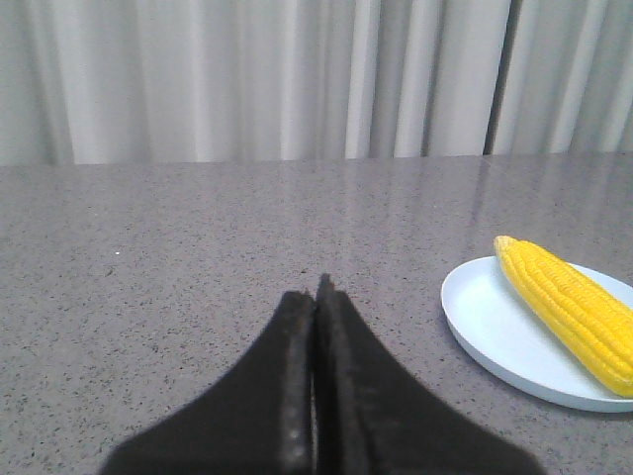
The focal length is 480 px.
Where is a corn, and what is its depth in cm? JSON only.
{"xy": [587, 319], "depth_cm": 34.7}
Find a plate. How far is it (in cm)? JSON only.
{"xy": [493, 324], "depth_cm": 39.6}
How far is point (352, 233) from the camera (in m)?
0.55
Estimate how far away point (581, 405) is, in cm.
31.3
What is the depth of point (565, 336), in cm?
35.8
